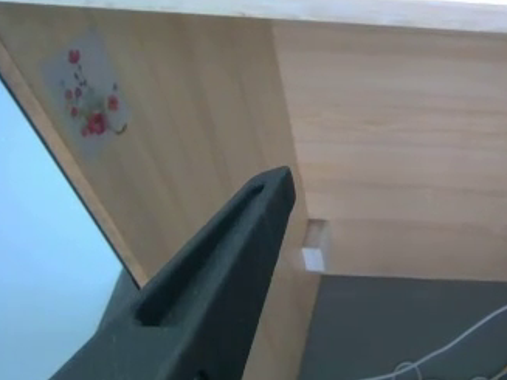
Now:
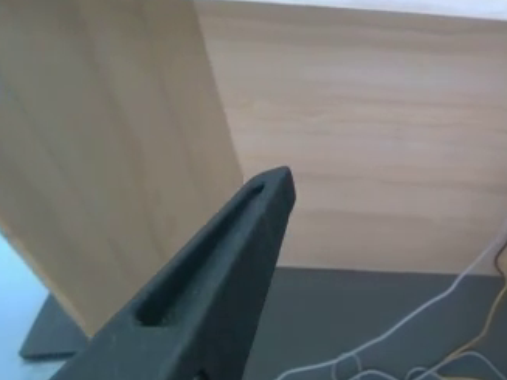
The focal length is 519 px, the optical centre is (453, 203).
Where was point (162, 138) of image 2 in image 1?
[246, 154]
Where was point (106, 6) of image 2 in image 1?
[205, 23]
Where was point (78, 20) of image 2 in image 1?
[184, 39]
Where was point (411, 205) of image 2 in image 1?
[471, 214]
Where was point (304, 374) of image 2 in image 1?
out of view
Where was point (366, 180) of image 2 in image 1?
[428, 189]
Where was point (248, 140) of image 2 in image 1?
[313, 150]
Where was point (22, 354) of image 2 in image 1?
hidden
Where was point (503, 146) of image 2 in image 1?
out of view
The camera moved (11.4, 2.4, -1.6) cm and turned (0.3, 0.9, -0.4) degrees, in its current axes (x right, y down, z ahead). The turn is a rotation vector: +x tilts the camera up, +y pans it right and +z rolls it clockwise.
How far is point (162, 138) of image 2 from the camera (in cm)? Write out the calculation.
Match in image 1: (246, 154)
Lens distortion: small
Without the rotation = (246, 154) rotated by (-0.3, -0.9, 0.4) degrees = (237, 155)
Shift in x = 237 − 162 = 75 px
Pixels from centre = 237 − 453 = -216 px
Depth = (focal length × move right − pixels from centre × move ahead) ÷ shift = (519 × 11.4 − (-216) × (-1.6)) ÷ 75 = (5916.6 − 345.6) ÷ 75 = 5571 ÷ 75 = 74.3 cm
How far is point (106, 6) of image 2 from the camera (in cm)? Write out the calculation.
Match in image 1: (205, 23)
Lens distortion: small
Without the rotation = (205, 23) rotated by (-0.3, -0.9, 0.4) degrees = (197, 23)
Shift in x = 197 − 106 = 91 px
Pixels from centre = 197 − 453 = -256 px
Depth = (focal length × move right − pixels from centre × move ahead) ÷ shift = (519 × 11.4 − (-256) × (-1.6)) ÷ 91 = (5916.6 − 409.6) ÷ 91 = 5507 ÷ 91 = 60.5 cm
